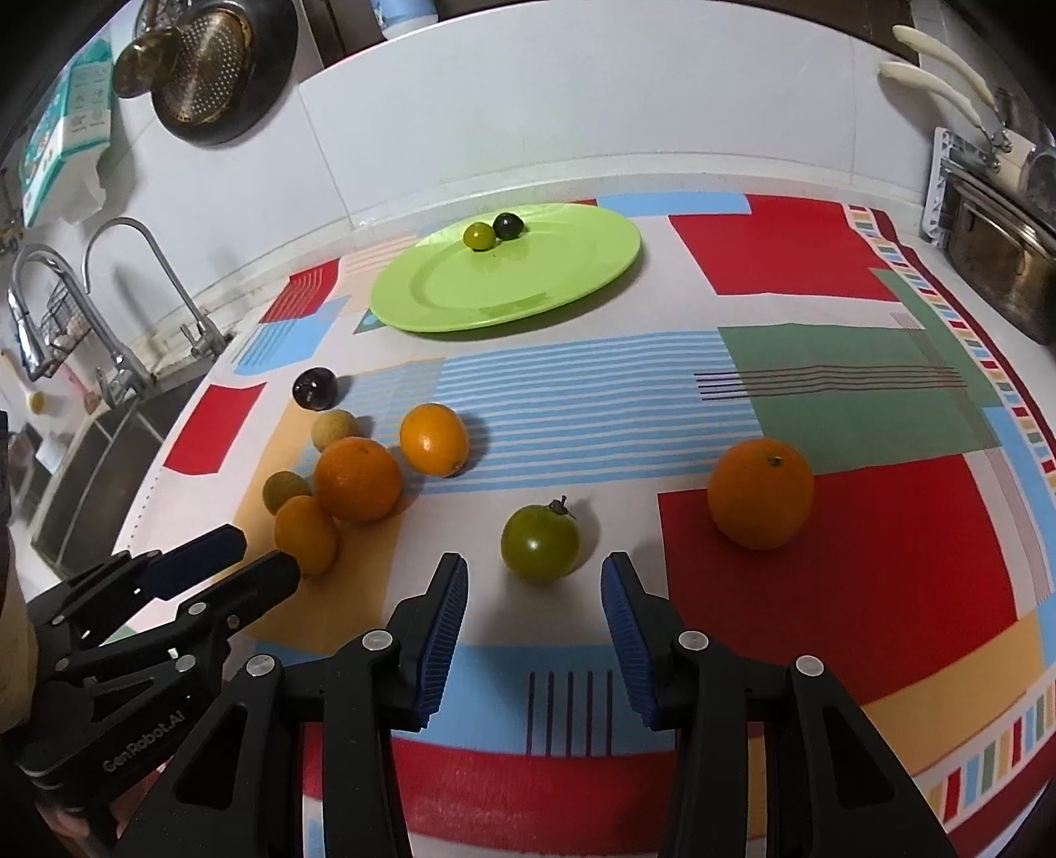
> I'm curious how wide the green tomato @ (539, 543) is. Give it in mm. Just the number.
29
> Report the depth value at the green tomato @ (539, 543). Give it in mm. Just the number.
134
